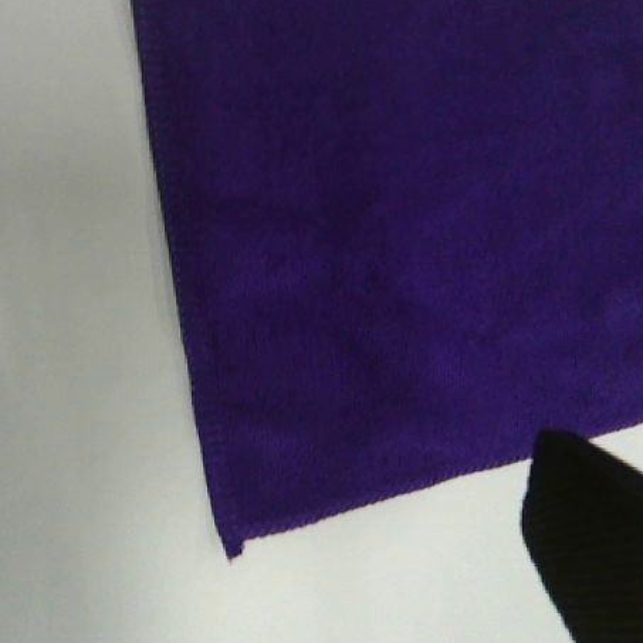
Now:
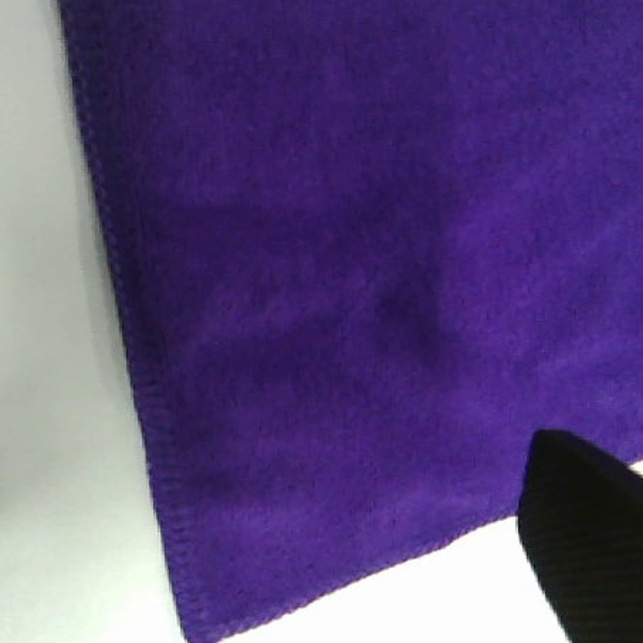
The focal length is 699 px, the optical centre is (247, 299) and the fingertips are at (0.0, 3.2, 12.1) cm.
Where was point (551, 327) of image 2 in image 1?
[509, 308]
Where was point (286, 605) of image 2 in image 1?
[298, 518]
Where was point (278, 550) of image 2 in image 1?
[291, 470]
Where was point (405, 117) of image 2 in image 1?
[378, 140]
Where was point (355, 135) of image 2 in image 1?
[341, 152]
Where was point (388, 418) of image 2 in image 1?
[376, 370]
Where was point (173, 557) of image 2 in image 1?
[210, 465]
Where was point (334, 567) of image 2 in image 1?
[336, 491]
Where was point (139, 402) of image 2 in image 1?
[186, 338]
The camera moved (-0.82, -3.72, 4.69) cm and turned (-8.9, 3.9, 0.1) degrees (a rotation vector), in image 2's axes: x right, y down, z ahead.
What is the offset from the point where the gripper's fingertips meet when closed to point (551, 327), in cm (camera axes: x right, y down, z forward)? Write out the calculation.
In image 1: (509, 308)
Lens distortion: small
Corrected for the turn = (509, 308) rotated by (8.9, -3.9, -0.1) degrees = (458, 199)
Shift in y = 199 - 327 = -128 px
Pixels from centre = 199 - 299 = -100 px
Depth = (focal length * move down - pixels from centre * move ahead) / shift = (699 * (-3.72) - (-100) * 4.69) / (-128) = (-2600.28 - (-469)) / (-128) = -2131.28 / (-128) = 16.7 cm
Right of the camera = (x - centre x) * depth / focal length = (551 - 247) * 16.7 / 699 = 7.3 cm
Down from the camera = (y - centre y) * depth / focal length = (327 - 299) * 16.7 / 699 = 0.7 cm
From the fingertips = (right, down, depth) - fingertips = (7.3, 0.7, 16.7) - (0.0, 3.2, 12.1) = (7.3, -2.5, 4.6) cm
If I closed now, would that point be between the fingertips? no
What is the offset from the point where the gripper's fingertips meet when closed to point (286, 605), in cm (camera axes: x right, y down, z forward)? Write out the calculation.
In image 1: (298, 518)
Lens distortion: small
Corrected for the turn = (298, 518) rotated by (8.9, -3.9, -0.1) degrees = (250, 403)
Shift in y = 403 - 605 = -202 px
Pixels from centre = 403 - 299 = 104 px
Depth = (focal length * move down - pixels from centre * move ahead) / shift = (699 * (-3.72) - 104 * 4.69) / (-202) = (-2600.28 - 487.76) / (-202) = -3088.04 / (-202) = 15.3 cm
Right of the camera = (x - centre x) * depth / focal length = (286 - 247) * 15.3 / 699 = 0.9 cm
Down from the camera = (y - centre y) * depth / focal length = (605 - 299) * 15.3 / 699 = 6.7 cm
From the fingertips = (right, down, depth) - fingertips = (0.9, 6.7, 15.3) - (0.0, 3.2, 12.1) = (0.9, 3.5, 3.2) cm
If I closed now, would that point be between the fingertips? no
